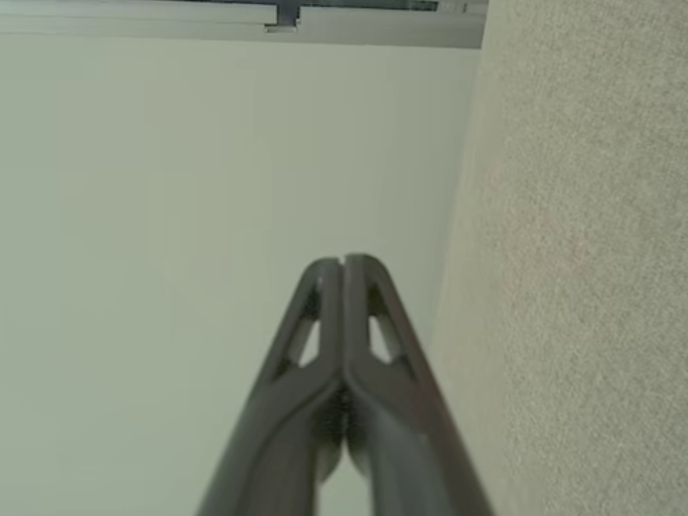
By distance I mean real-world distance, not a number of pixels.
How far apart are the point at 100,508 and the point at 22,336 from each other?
350 millimetres

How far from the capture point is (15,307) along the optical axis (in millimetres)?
865

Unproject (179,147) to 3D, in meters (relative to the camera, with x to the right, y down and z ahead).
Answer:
(-0.191, -0.129, 0.778)

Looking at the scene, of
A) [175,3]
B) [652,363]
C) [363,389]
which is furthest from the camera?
[175,3]

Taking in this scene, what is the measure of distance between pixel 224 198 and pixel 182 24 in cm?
21.1

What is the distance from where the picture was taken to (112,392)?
96.0 cm

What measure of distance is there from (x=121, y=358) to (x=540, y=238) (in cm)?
74.8

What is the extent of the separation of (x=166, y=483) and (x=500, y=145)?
0.887 metres

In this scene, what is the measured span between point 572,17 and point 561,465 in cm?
18.7

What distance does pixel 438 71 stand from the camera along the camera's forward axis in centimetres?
76.8

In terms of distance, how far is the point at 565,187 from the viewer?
287 mm

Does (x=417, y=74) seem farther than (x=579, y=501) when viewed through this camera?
Yes

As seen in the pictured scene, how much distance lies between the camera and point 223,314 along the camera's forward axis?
0.910 m

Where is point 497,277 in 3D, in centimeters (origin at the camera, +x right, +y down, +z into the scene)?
(8.2, 1.0, 37.0)

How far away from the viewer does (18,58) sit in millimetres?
697

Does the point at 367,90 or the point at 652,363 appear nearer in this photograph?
the point at 652,363

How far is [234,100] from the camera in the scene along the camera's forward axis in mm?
758

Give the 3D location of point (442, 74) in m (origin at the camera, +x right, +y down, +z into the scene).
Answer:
(0.111, -0.210, 0.770)

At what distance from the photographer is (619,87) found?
0.807 ft

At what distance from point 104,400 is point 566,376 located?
32.18 inches

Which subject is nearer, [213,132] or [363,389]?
[363,389]

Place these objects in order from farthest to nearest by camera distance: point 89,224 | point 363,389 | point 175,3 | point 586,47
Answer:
point 89,224
point 175,3
point 586,47
point 363,389

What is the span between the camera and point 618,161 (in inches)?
9.76
